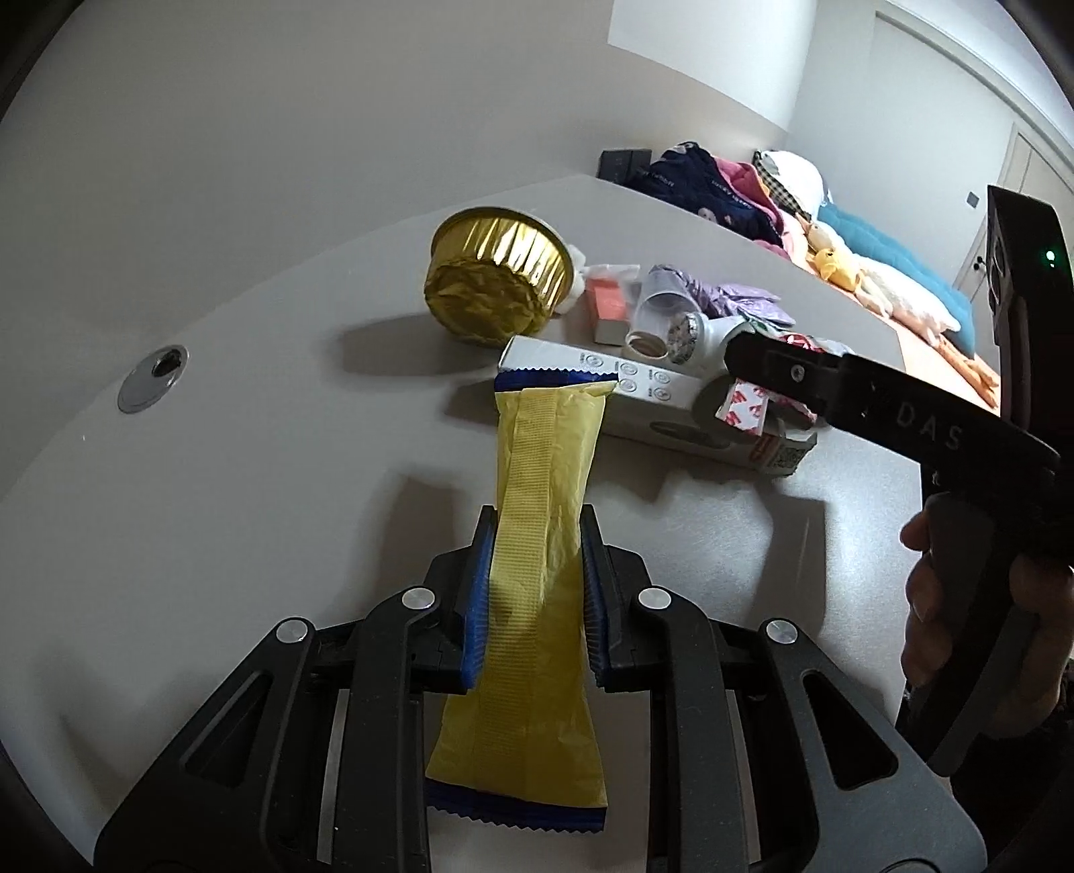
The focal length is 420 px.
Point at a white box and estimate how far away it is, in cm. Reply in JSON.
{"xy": [650, 404], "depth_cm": 18.3}
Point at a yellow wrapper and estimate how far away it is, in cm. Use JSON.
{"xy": [520, 738], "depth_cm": 8.0}
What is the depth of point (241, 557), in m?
0.134
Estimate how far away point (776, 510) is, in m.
0.183
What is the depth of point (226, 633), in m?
0.112
